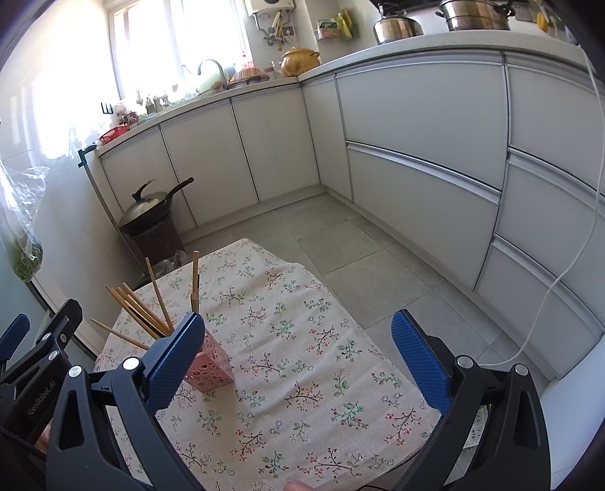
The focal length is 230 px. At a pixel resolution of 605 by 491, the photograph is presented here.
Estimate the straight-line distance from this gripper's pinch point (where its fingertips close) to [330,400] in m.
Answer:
0.24

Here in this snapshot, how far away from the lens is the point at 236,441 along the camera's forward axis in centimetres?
24.6

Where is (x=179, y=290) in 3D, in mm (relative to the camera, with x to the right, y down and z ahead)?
(-312, 107, 546)

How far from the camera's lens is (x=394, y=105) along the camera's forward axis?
22.63 inches

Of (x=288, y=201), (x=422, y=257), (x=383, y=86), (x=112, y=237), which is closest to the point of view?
(x=383, y=86)

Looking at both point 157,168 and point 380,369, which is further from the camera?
point 157,168

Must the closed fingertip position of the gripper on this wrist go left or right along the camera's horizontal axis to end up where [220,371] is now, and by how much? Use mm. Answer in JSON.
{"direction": "left", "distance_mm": 123}

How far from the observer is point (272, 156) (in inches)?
49.01

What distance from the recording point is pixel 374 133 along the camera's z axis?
74.3 cm

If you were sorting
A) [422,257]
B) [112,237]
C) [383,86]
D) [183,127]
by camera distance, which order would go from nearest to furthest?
1. [383,86]
2. [422,257]
3. [112,237]
4. [183,127]

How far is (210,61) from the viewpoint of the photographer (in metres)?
1.08

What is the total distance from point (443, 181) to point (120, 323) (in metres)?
0.98

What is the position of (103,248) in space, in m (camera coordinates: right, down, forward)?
(-0.890, -0.004, 0.782)

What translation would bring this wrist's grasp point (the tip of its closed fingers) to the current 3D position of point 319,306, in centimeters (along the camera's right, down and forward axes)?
(3.9, 7.3, 30.7)

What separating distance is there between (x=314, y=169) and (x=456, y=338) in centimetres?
119.3

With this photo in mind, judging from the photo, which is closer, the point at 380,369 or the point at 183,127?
the point at 380,369

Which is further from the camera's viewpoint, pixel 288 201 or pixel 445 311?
pixel 288 201

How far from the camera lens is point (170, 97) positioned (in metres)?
1.27

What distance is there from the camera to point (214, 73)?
1147 mm

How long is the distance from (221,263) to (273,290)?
0.20 meters

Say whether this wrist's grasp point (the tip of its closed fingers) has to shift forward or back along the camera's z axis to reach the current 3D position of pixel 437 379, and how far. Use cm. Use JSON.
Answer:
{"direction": "back", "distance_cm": 7.1}

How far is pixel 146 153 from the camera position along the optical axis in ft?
3.17

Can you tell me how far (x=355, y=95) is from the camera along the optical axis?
723mm

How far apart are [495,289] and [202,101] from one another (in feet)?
4.70

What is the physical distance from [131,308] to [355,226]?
3.352 feet

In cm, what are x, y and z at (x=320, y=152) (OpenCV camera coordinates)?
(12.5, -55.1, 124.2)

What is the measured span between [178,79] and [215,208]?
1131mm
